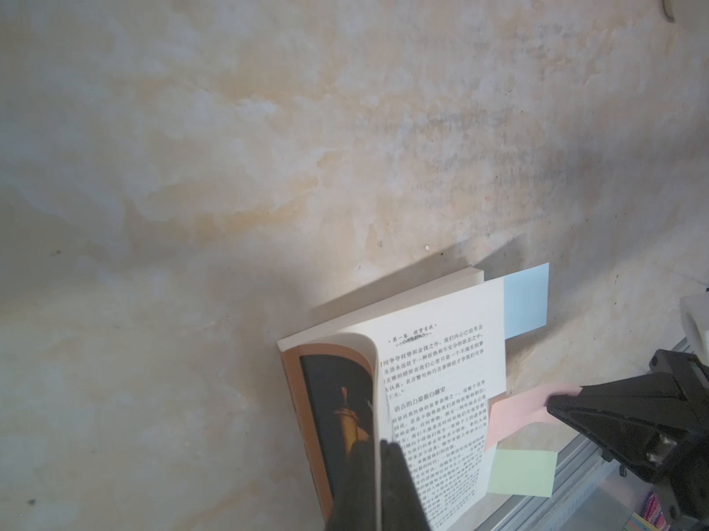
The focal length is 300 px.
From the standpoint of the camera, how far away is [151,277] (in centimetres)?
12.7

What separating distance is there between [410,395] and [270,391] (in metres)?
0.086

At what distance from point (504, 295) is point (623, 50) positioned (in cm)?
22.3

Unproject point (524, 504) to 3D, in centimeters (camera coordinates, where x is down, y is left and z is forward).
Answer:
(26.5, -20.2, 33.7)

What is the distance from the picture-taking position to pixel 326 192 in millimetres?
156

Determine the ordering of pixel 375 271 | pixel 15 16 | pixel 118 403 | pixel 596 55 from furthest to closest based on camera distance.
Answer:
pixel 596 55 → pixel 375 271 → pixel 118 403 → pixel 15 16

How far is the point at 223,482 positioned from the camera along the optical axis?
15.9cm

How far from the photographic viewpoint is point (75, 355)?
0.121 meters

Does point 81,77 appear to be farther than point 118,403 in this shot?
No

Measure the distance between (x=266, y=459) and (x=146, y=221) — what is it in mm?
134

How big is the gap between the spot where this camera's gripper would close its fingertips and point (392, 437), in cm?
10.7

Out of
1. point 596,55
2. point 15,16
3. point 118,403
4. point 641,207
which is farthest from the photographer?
point 641,207

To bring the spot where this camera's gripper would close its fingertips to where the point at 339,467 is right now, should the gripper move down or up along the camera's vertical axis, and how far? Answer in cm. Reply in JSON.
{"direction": "down", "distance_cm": 5.7}

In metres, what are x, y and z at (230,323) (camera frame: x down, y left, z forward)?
(0.027, 0.060, 0.146)

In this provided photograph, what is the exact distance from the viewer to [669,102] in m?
0.307

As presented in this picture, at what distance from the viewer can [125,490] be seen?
138mm

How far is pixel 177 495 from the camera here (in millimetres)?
149

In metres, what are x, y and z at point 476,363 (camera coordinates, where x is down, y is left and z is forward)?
(0.064, -0.084, 0.200)

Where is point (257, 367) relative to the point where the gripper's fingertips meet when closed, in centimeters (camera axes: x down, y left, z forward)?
(-0.3, 5.3, 6.3)

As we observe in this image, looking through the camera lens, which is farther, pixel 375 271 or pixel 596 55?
pixel 596 55

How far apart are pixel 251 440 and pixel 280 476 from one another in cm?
3.3

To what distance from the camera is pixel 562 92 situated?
226mm

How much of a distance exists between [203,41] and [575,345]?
0.398 metres

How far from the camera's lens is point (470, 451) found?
0.220m

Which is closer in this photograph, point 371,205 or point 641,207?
point 371,205

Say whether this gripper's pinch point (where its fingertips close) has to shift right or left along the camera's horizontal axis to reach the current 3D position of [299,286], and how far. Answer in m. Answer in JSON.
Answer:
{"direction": "left", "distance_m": 0.032}

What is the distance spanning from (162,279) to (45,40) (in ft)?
0.267
